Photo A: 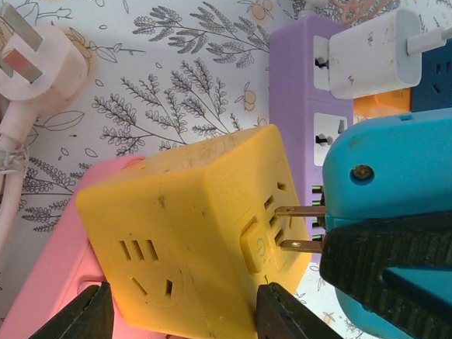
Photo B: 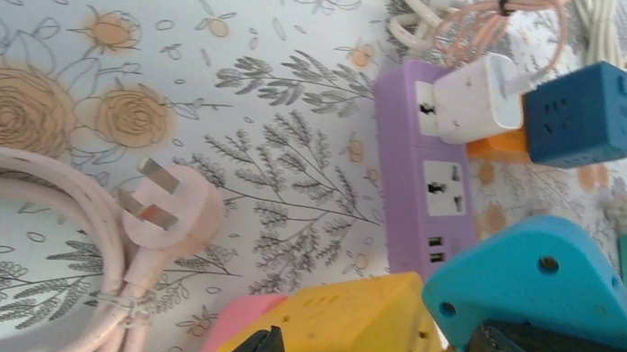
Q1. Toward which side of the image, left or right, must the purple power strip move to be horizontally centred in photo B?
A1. Left

